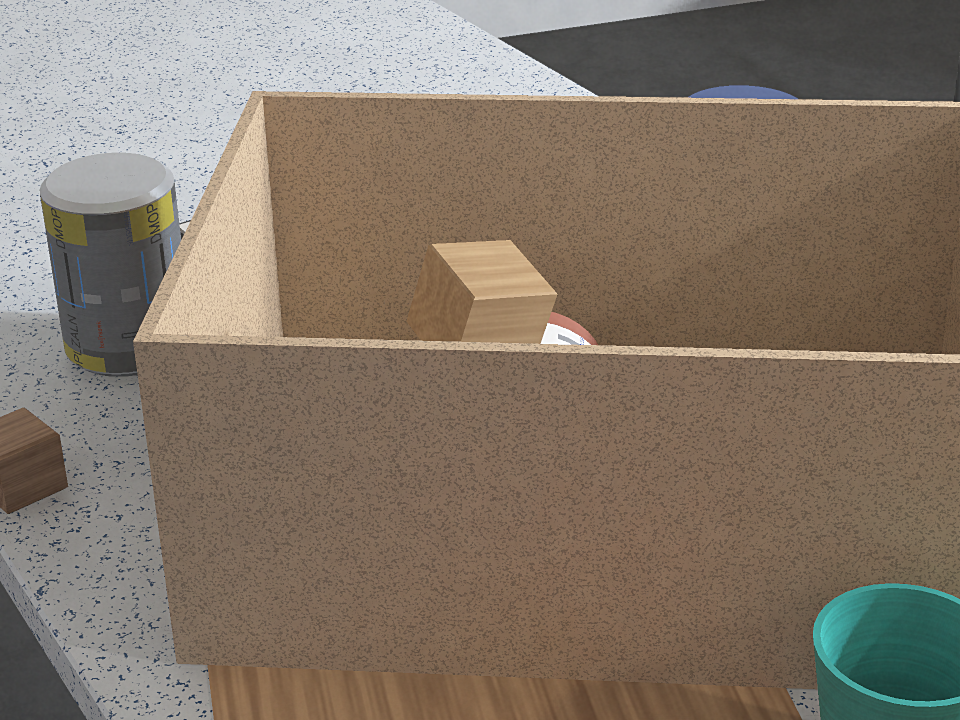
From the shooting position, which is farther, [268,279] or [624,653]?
[268,279]

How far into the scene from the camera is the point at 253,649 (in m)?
0.817

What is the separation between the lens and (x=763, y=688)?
0.804 m

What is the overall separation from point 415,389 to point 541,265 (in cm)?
26.8

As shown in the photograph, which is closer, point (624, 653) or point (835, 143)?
point (624, 653)

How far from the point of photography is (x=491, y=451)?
29.58 inches

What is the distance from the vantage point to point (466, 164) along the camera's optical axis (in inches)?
37.95

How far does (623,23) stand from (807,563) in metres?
2.651

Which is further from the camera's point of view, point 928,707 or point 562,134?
point 562,134

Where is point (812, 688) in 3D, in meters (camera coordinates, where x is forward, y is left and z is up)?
(0.803, -0.147, -0.145)

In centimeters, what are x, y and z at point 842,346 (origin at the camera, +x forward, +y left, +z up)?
(100.3, -20.0, 0.7)

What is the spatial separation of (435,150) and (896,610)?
1.181 feet

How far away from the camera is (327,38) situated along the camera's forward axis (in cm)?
149.0

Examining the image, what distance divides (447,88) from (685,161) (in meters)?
0.474

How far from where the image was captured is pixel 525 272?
33.75 inches

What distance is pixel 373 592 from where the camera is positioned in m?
0.795

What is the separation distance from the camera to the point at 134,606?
2.830 ft

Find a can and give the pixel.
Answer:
(108, 252)
